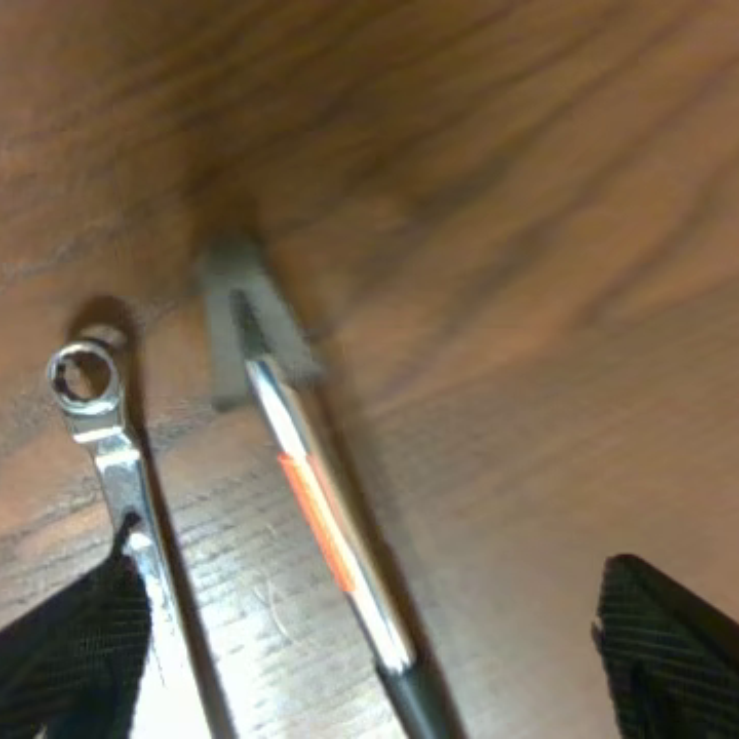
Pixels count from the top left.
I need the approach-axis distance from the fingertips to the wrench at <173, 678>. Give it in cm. Roughly 4.6 centimetres ahead of the tips.
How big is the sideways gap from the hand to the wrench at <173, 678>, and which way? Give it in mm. Around 49 millimetres to the left.
